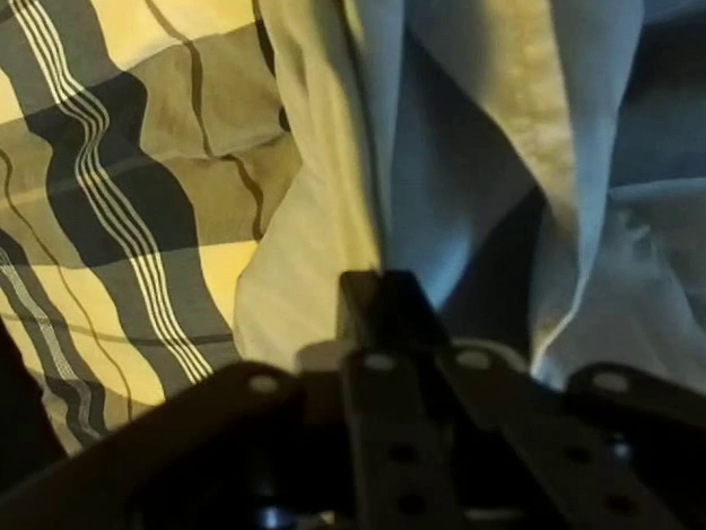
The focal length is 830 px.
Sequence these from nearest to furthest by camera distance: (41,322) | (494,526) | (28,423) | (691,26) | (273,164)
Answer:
(494,526) < (691,26) < (273,164) < (41,322) < (28,423)

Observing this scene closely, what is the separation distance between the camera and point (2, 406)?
141.3 centimetres

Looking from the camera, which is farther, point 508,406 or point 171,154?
point 171,154

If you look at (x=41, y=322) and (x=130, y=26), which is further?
(x=41, y=322)

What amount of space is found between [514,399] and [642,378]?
0.067ft

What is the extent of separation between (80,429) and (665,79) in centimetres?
85.4

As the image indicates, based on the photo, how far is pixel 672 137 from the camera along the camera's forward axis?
1.113ft

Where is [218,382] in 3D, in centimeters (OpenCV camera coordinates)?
(-1.9, 1.7, 11.8)

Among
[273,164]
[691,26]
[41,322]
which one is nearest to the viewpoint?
[691,26]

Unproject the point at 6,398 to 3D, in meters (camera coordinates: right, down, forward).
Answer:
(-0.598, 0.233, 1.370)

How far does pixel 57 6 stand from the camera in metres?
0.55

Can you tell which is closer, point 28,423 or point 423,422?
point 423,422

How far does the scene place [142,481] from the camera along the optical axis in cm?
9.6

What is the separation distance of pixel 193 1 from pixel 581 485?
0.42 m

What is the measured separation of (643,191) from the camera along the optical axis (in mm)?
357

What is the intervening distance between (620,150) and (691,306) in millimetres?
72

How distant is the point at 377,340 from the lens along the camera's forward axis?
0.14 metres

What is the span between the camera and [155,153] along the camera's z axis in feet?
1.88

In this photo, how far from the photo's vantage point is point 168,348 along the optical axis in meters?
0.70

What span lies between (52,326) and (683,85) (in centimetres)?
72.3

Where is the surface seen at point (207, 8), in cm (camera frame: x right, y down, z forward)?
(-8.3, -14.7, 46.4)

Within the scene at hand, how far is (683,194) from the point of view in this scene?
34.7 centimetres
